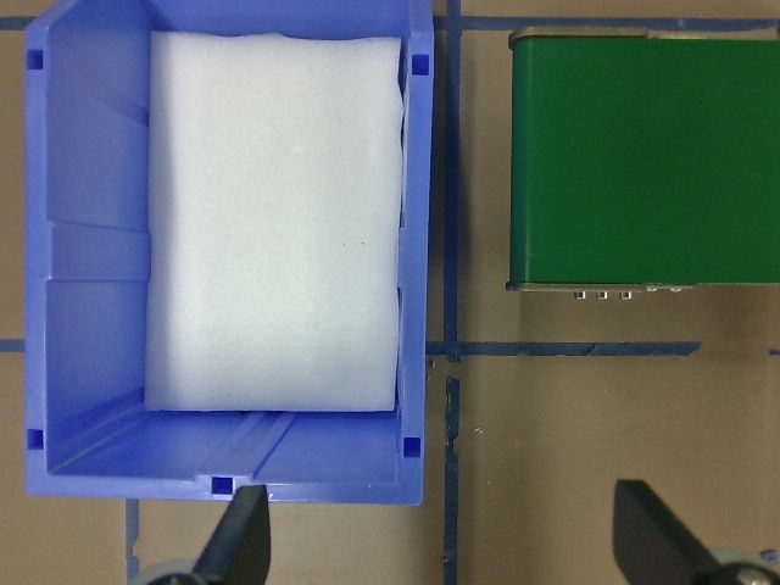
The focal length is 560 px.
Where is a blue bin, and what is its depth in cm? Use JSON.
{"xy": [95, 444], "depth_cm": 32.0}
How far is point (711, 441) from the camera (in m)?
0.412
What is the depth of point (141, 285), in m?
0.372
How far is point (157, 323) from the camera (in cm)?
37.9
